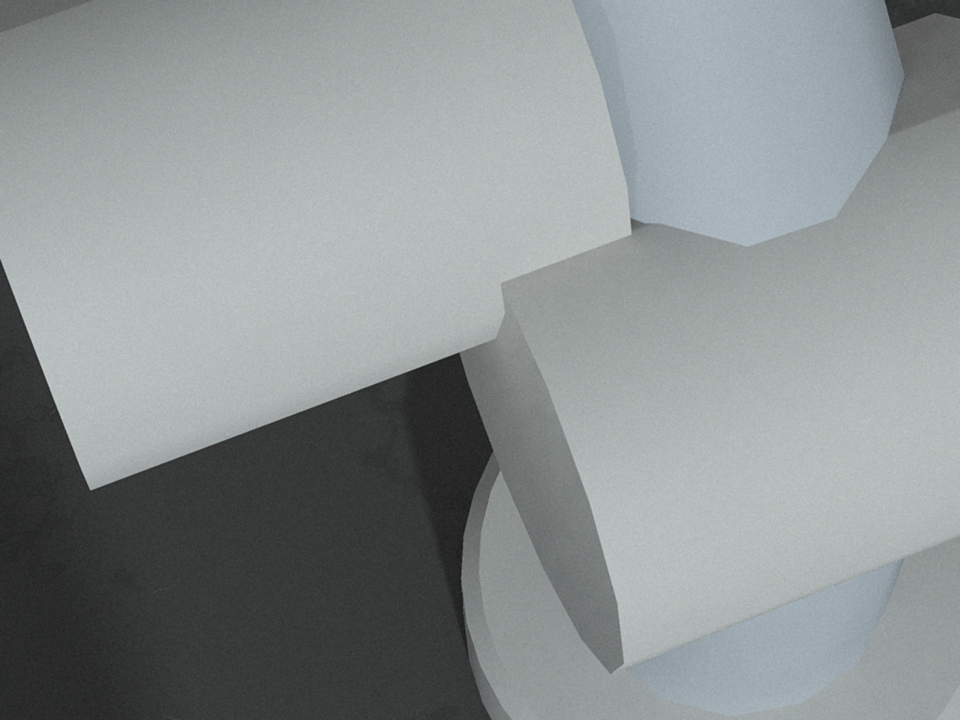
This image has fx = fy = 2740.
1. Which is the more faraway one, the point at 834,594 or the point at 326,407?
the point at 326,407
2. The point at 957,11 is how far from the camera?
0.706 meters
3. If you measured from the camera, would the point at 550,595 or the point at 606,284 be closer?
the point at 606,284
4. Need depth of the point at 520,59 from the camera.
0.439 meters
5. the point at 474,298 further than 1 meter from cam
no
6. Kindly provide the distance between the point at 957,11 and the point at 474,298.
0.289 meters
